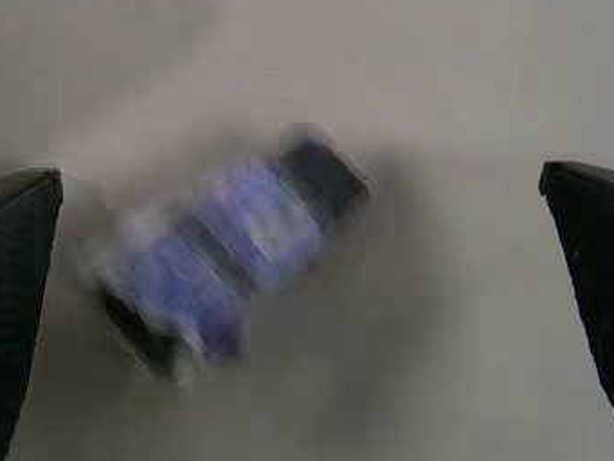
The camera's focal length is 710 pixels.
Question: what is distance between the point at (343, 157) and the point at (143, 152)
Report lengths in inches.
Answer: around 1.4 in

Question: how far away is the point at (596, 236) from the point at (116, 222)
Report lengths in inches.
Answer: around 2.8 in

Question: does the point at (242, 107) sit closer to the lens than the point at (389, 443) does
Answer: no

Question: Tell me if the point at (116, 222) is beyond 10 in from the camera.
Answer: no

